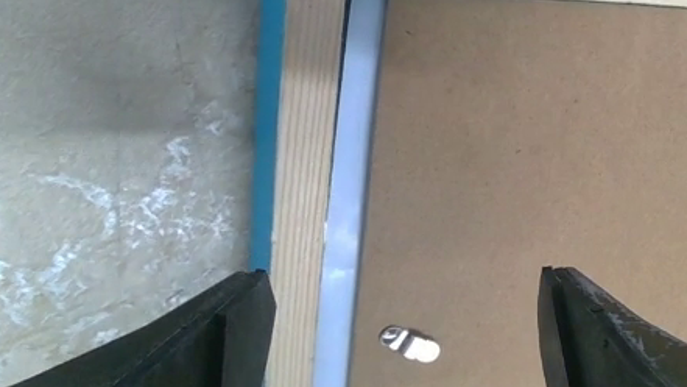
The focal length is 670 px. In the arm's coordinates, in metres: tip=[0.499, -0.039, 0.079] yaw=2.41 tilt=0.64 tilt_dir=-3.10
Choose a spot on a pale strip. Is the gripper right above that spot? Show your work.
Pale strip: pixel (348, 178)
Spot straight below the gripper: (325, 191)
Offset right in the image ≈ 0.007 m
Offset up in the image ≈ 0.003 m
Image right, in the arm's axes = (cos(yaw), sin(yaw)) = (cos(2.41), sin(2.41)) = (-0.744, 0.668)
Image up, in the arm's axes = (-sin(yaw), cos(yaw)) = (-0.668, -0.744)
Move = offset right × image right + offset up × image up = 0.007 × (-0.744, 0.668) + 0.003 × (-0.668, -0.744) = (-0.007, 0.002) m
Target = tip + move = (0.499, -0.039) + (-0.007, 0.002) = (0.492, -0.037) m
Length of the move = √((-0.007)² + 0.002²) = 0.007 m
Lined up (within 0.02 m)? 0.007 < 0.02, so yes
